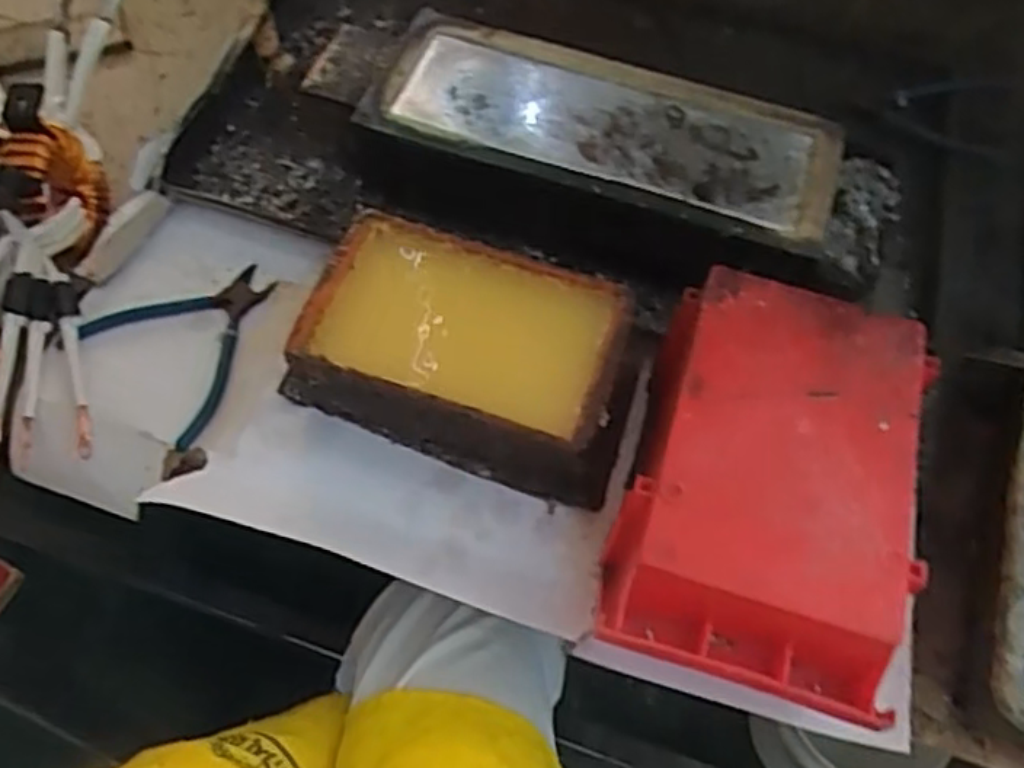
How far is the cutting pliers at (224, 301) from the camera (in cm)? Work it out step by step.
Opposite edges: (79, 337), (277, 283)
True size across the line of sight ≈ 14.4 cm
Size in the image = √((277 − 79)² + (337 − 283)²) = 205 px
Focal length ≈ 900 px
Distance from the camera = focal length × true size ÷ size in the image = 900 × 14.4 ÷ 205 = 63.2 cm
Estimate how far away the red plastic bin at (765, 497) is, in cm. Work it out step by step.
Opposite edges: (843, 302), (735, 683)
True size across the line of sight ≈ 23.2 cm
Size in the image = √((843 − 735)² + (683 − 302)²) = 396 px
Distance from the camera = focal length × true size ÷ size in the image = 900 × 23.2 ÷ 396 = 52.7 cm
